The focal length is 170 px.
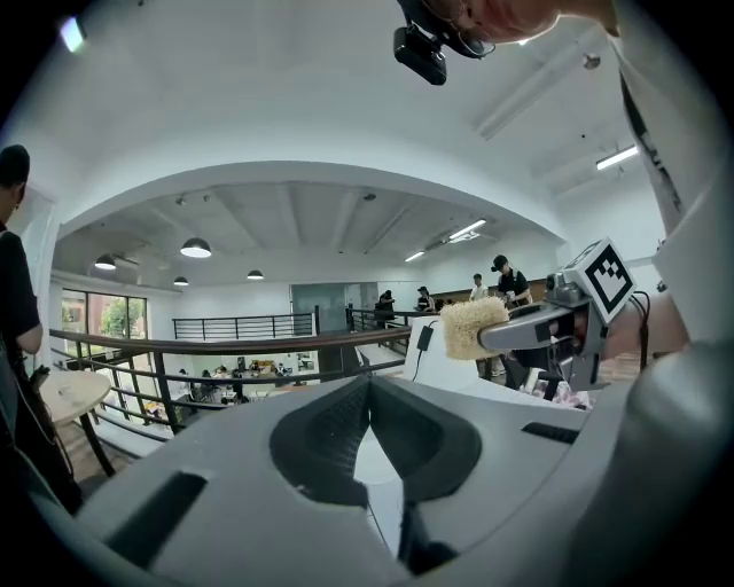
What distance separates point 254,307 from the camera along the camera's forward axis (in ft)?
19.971

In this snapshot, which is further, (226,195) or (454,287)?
(454,287)

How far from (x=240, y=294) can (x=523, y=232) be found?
979.4 cm

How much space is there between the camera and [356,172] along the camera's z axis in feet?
3.846

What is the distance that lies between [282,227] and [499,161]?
5454 millimetres

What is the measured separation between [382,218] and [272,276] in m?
4.716

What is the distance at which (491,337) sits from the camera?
0.150 m

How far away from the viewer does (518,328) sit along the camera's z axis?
0.131 m

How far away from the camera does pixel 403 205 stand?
4.110 meters

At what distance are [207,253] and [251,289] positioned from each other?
4.263 m

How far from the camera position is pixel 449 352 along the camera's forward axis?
0.603ft

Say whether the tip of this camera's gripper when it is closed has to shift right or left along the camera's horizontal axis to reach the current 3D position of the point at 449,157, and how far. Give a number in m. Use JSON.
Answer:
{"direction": "right", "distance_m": 0.849}

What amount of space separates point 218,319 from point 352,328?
215.38 inches

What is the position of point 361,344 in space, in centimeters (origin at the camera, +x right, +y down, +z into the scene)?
(-2.9, 34.0, 105.2)

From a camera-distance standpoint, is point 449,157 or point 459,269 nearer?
point 449,157

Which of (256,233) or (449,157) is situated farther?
(256,233)

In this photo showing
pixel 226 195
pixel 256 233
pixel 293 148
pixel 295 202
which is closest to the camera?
pixel 293 148

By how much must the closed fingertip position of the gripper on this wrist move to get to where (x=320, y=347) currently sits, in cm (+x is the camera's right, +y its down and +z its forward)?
(-28.0, 28.9, 86.6)

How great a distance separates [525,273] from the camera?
148.02 inches

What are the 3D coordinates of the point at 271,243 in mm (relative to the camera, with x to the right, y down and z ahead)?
(-3491, -1721, 5762)

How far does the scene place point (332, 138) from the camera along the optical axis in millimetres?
1085

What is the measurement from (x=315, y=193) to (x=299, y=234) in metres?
2.246

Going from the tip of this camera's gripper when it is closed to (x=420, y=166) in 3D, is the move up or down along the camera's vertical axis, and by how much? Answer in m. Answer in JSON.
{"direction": "up", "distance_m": 1.140}

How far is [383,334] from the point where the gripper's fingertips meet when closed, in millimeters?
1016

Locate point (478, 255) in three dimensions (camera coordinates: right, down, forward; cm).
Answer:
(380.1, -119.7, 518.7)

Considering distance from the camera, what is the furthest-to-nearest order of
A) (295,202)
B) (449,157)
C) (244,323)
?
1. (244,323)
2. (295,202)
3. (449,157)

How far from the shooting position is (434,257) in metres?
7.153
